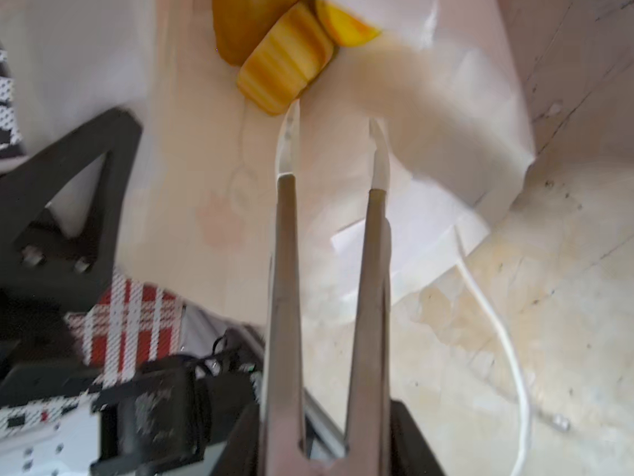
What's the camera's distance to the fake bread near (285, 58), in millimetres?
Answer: Approximately 257mm.
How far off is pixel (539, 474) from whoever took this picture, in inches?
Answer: Approximately 7.6in.
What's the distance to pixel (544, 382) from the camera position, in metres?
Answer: Approximately 0.190m.
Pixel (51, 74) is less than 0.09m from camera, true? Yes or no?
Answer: No.
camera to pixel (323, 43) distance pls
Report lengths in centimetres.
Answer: Approximately 25.8cm.
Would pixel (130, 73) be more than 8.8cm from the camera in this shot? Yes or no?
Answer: Yes.
